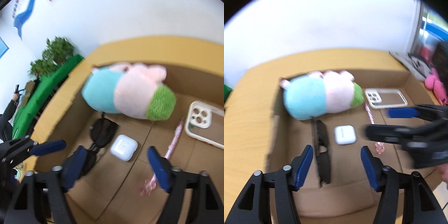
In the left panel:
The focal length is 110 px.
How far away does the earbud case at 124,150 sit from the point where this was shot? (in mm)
172
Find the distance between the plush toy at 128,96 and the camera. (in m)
0.162
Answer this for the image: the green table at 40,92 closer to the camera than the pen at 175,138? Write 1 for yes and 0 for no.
0
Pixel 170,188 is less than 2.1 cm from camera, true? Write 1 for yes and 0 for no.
0
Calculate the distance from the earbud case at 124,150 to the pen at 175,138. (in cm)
9.3
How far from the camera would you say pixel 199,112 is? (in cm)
15.0
